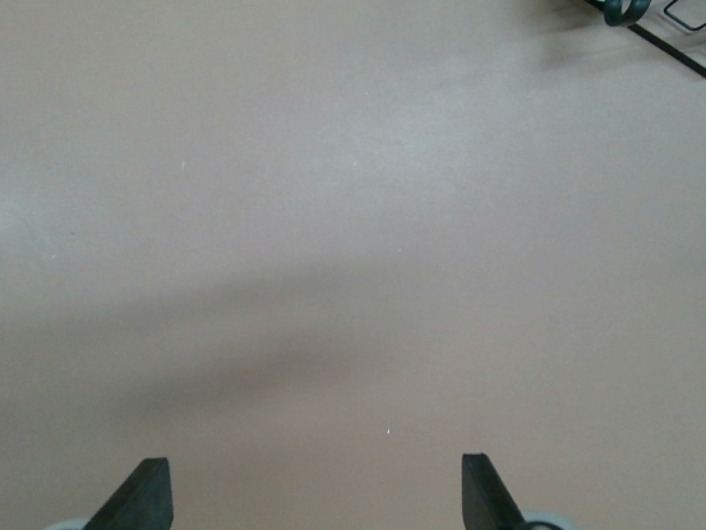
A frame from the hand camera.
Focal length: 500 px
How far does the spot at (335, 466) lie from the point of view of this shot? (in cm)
60.7 cm
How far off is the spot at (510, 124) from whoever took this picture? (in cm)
56.0 cm
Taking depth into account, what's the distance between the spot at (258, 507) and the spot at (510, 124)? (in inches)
21.8 in
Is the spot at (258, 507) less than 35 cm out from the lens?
No
